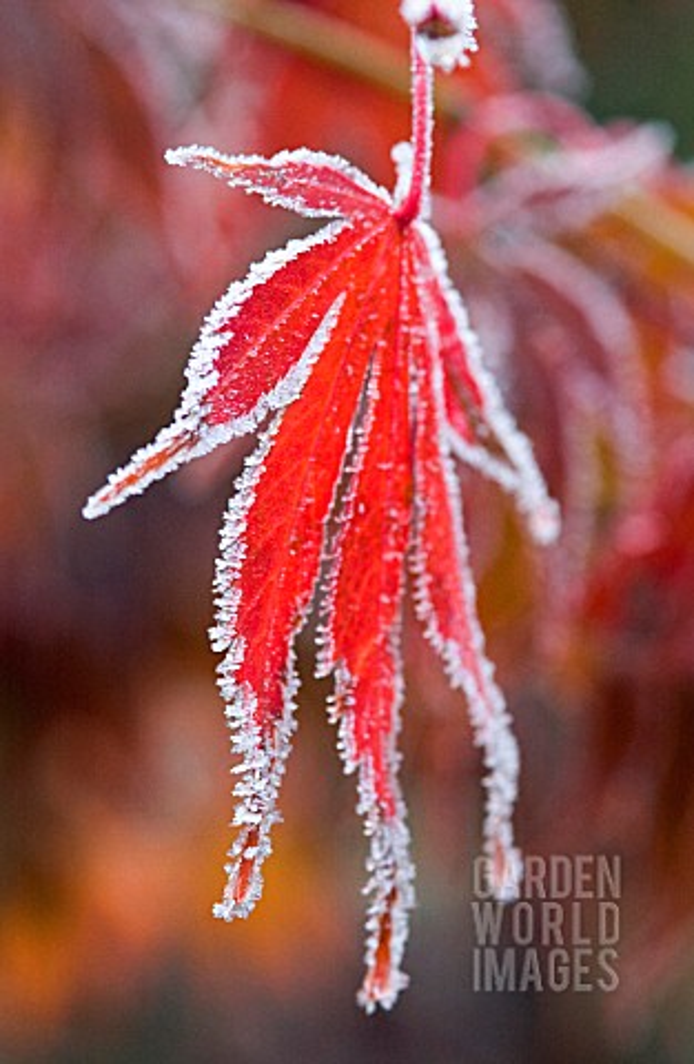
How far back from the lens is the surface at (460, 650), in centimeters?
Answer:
The camera is 24.9cm from the surface at (460, 650).
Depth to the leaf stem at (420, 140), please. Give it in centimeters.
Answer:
Its depth is about 22.3cm.
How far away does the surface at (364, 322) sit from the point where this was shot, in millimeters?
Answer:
That's 235mm.
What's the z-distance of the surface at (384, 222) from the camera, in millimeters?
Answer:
Its depth is about 235mm.
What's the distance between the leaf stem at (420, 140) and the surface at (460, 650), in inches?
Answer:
approx 2.0in
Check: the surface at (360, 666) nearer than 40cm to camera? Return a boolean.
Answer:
true
